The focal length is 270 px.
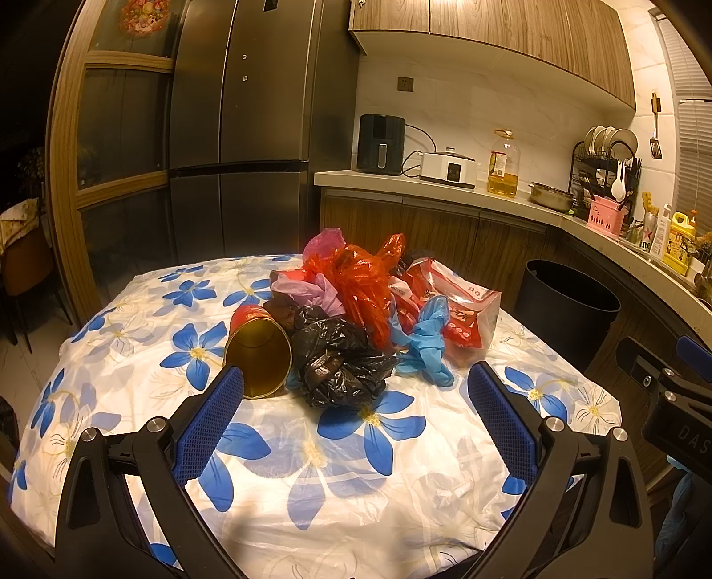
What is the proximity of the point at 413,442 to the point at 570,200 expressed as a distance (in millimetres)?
1459

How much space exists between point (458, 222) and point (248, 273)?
2.573 feet

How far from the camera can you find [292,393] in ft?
0.809

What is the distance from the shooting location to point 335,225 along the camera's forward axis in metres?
1.074

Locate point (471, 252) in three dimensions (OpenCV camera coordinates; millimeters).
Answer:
(455, -150, 991)

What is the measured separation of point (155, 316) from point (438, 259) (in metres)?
0.958

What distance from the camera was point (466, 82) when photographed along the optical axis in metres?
1.104

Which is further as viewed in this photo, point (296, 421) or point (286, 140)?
point (286, 140)

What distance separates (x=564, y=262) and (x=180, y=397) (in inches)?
45.23

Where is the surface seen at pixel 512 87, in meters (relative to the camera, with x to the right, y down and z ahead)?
(0.900, -1.155, 1.035)

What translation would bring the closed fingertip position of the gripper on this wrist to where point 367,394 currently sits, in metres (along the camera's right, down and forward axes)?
(0.012, 0.055, 0.098)

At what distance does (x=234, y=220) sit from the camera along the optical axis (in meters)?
1.006

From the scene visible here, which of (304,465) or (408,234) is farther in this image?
(408,234)

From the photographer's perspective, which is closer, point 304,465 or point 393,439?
point 304,465

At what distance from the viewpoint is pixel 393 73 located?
1171mm

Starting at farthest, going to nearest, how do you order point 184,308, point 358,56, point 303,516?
1. point 358,56
2. point 184,308
3. point 303,516

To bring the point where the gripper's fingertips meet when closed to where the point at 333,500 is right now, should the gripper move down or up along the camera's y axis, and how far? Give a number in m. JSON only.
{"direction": "down", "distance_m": 0.116}

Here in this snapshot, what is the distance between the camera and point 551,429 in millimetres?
59

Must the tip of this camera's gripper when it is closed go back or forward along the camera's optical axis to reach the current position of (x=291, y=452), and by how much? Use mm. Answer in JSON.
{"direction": "forward", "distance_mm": 58}

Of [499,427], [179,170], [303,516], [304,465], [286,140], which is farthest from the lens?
[179,170]

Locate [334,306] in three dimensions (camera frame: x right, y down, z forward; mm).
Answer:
(-21, 16, 291)

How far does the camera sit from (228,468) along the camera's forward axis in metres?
0.162

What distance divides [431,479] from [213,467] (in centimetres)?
17.3

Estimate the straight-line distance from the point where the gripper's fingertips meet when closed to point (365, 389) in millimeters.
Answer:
111

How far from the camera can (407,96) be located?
4.002 ft

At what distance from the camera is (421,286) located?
14.59 inches

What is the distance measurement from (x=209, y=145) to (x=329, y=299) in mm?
1012
